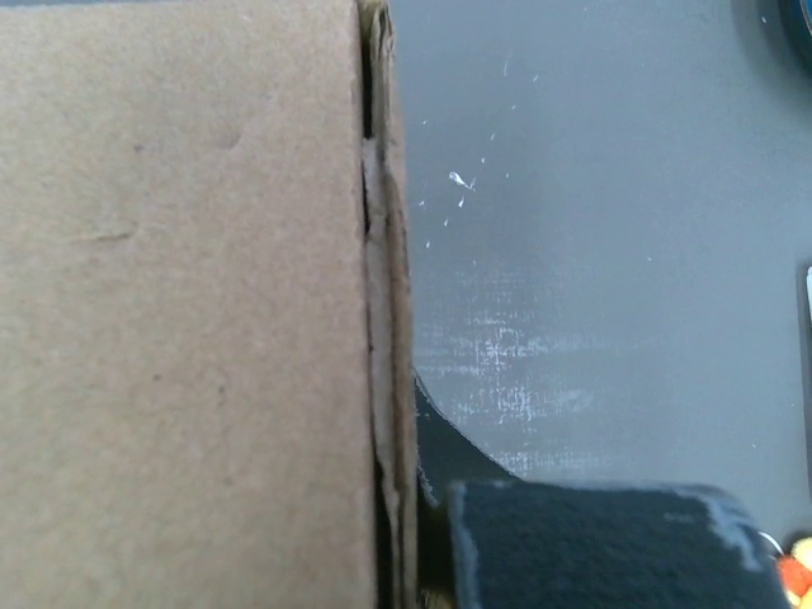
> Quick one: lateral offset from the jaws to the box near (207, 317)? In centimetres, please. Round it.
left by 2 cm
